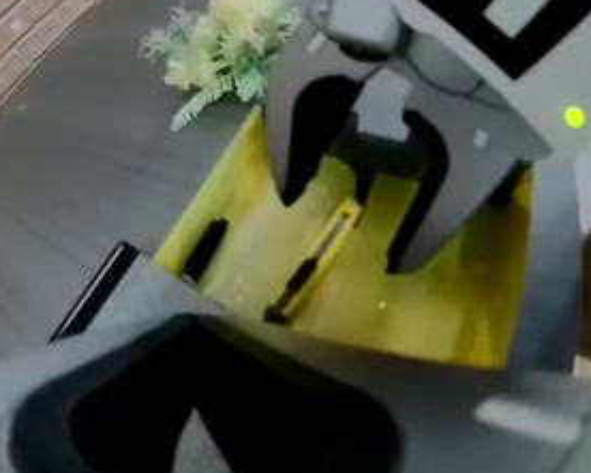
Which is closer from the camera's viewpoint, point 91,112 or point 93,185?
point 93,185

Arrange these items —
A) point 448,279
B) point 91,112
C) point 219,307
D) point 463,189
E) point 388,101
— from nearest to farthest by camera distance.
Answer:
1. point 463,189
2. point 219,307
3. point 448,279
4. point 388,101
5. point 91,112

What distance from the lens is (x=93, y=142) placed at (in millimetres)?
314

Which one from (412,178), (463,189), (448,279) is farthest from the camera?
(412,178)

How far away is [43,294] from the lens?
9.50 inches

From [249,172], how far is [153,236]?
9.9cm

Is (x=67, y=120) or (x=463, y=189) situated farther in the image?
(x=67, y=120)

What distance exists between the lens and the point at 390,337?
0.209 metres

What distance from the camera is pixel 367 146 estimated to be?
242mm

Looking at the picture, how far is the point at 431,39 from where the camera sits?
0.093 metres

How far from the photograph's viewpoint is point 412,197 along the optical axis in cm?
24.2

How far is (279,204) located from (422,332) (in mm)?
129

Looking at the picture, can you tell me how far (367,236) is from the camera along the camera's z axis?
9.24 inches

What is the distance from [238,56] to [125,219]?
0.603ft

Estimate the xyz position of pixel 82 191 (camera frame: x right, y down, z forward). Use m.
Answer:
(-0.219, -0.040, 0.286)

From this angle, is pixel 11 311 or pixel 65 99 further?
pixel 65 99

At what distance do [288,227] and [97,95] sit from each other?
33.5cm

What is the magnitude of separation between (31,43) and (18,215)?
0.424 meters

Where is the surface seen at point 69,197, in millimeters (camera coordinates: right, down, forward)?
(-235, -32, 284)

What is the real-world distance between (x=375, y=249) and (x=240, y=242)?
9.3cm

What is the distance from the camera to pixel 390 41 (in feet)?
0.290

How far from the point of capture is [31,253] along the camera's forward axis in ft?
0.855

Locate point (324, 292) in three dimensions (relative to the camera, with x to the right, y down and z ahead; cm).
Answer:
(1.9, 3.6, 22.3)
